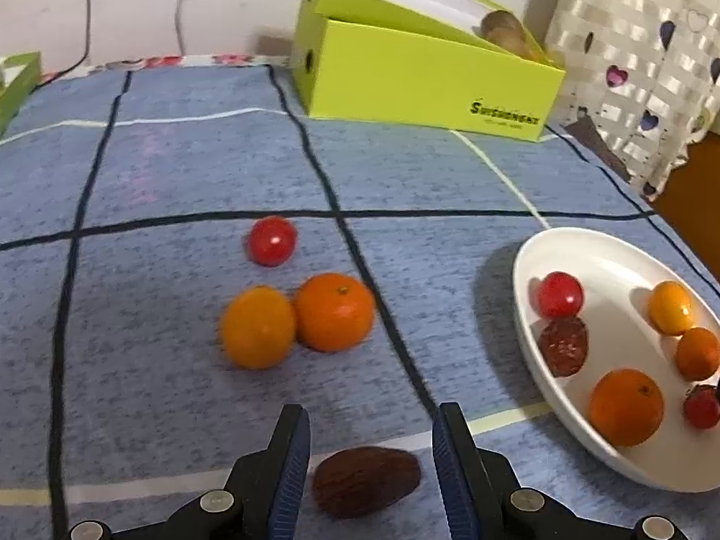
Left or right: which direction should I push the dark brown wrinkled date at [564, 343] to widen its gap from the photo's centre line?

right

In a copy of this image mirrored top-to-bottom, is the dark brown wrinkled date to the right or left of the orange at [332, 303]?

right

